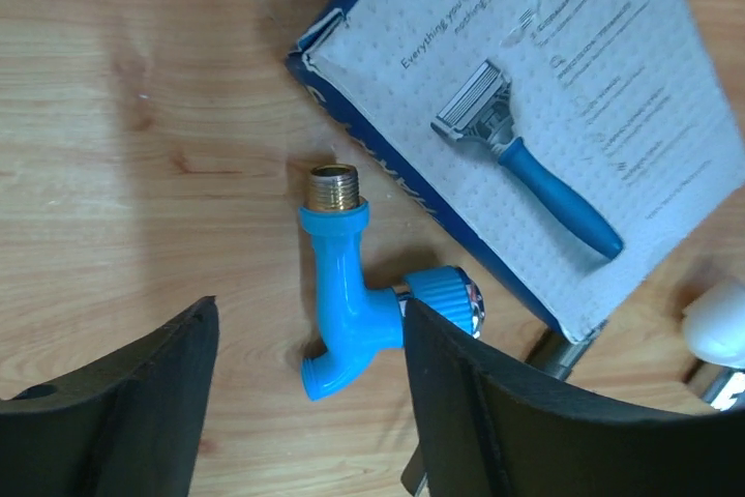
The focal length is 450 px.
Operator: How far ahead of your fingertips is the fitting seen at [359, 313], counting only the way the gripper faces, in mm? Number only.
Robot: 19
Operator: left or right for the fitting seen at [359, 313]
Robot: right
